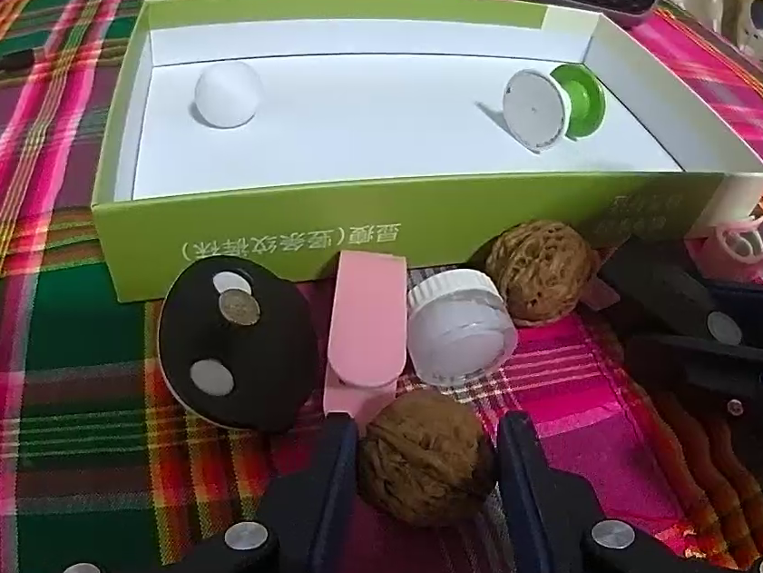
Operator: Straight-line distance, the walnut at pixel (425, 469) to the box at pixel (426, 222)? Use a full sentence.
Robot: The 3D distance between the walnut at pixel (425, 469) and the box at pixel (426, 222) comes to 0.071 m.
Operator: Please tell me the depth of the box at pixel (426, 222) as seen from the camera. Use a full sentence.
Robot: Looking through the camera, the box at pixel (426, 222) is about 0.154 m away.
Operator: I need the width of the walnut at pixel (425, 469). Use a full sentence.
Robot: Width-wise, the walnut at pixel (425, 469) comes in at 0.029 m.
